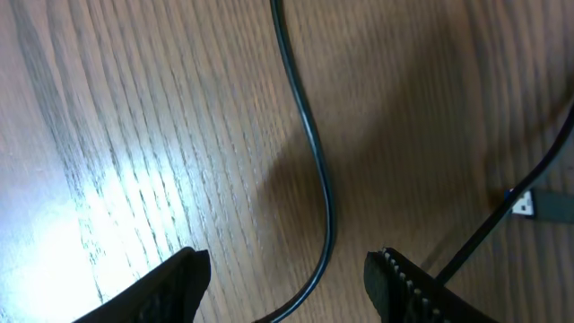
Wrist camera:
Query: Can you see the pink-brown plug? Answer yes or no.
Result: No.
Query: Ignoring left-right and up-down, how far ahead of the fingers along the approach axis is the small plug? Answer "none" if you can't see it.
Result: 5.3 centimeters.
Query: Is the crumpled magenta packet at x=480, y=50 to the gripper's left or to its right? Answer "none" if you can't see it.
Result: none
